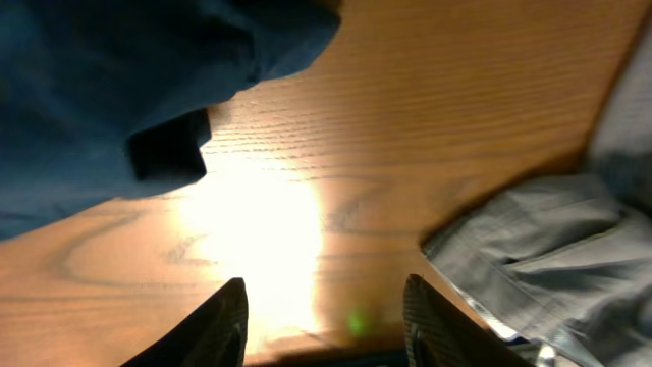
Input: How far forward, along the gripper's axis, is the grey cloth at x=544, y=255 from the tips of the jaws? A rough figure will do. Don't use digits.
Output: Sixteen centimetres
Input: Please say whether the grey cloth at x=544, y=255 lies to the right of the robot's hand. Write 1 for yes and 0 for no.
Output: 1
